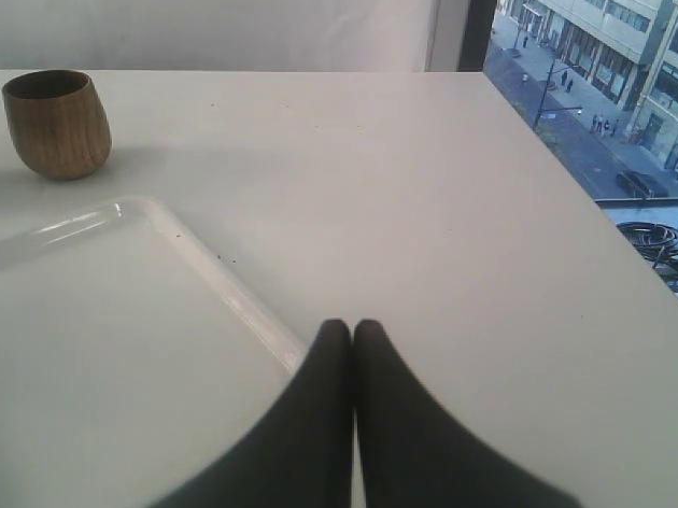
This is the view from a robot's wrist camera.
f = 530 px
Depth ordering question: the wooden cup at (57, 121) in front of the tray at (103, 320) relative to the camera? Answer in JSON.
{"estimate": false}
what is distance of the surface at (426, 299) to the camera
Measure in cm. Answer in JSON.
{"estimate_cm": 35.1}
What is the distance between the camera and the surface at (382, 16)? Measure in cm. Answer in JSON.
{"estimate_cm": 71.8}
